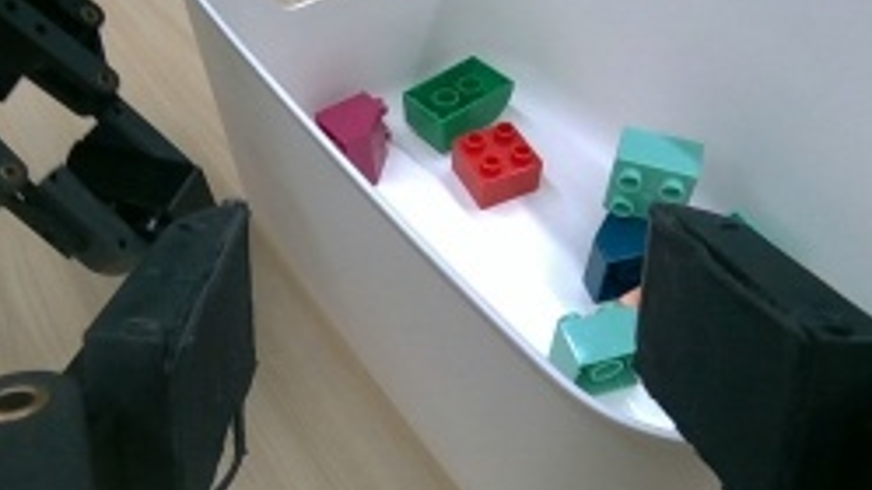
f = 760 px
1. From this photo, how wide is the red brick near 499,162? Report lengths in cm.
3.5 cm
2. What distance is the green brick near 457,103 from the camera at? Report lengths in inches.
14.9 in
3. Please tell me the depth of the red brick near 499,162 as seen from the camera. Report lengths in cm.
35.2 cm
